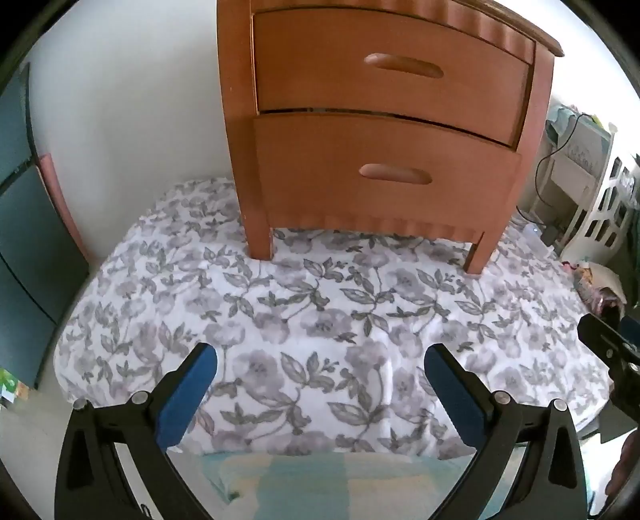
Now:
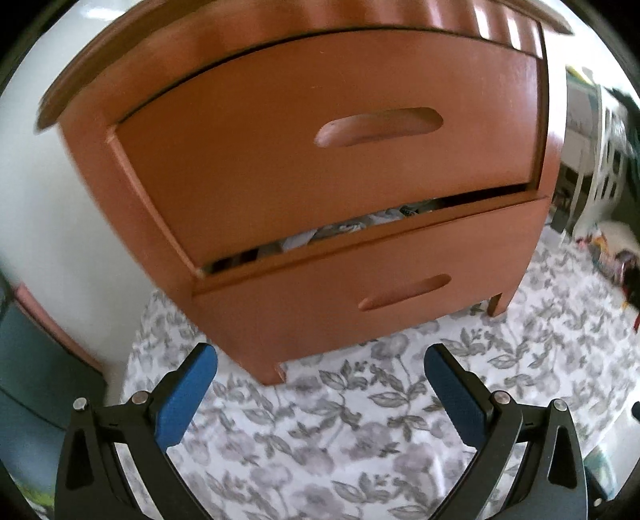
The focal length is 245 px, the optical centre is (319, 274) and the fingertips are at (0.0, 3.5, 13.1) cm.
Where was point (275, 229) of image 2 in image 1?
[321, 101]
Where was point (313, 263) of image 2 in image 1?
[339, 117]
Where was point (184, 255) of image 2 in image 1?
[256, 97]
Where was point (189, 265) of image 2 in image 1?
[256, 106]
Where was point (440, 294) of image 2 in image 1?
[422, 193]
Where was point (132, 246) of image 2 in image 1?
[224, 80]
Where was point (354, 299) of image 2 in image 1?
[358, 161]
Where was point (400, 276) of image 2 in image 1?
[396, 158]
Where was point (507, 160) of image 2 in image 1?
[492, 120]
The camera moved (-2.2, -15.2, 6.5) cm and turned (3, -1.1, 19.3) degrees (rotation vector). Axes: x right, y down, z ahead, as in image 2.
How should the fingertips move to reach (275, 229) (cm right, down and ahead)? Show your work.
Same point in image 1: (321, 101)
Lens distortion: too large to triangulate
Depth by eye ≈ 18.5 cm
Right of the camera = (x - centre x) × depth / focal length = (275 - 319) × 18.5 / 245 = -3.3 cm
Down from the camera = (y - centre y) × depth / focal length = (229 - 274) × 18.5 / 245 = -3.4 cm
From the fingertips = (right, down, depth) - fingertips = (-3.3, -3.4, 18.5) - (0.0, 3.5, 13.1) = (-3.3, -6.9, 5.4) cm
Between the fingers? no
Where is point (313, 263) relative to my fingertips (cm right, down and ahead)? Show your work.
Same point in image 1: (339, 117)
Lens distortion: too large to triangulate
Depth by eye ≈ 17.9 cm
Right of the camera = (x - centre x) × depth / focal length = (313 - 319) × 17.9 / 245 = -0.4 cm
Down from the camera = (y - centre y) × depth / focal length = (263 - 274) × 17.9 / 245 = -0.8 cm
From the fingertips = (right, down, depth) - fingertips = (-0.4, -0.8, 17.9) - (0.0, 3.5, 13.1) = (-0.4, -4.3, 4.8) cm
Between the fingers? no
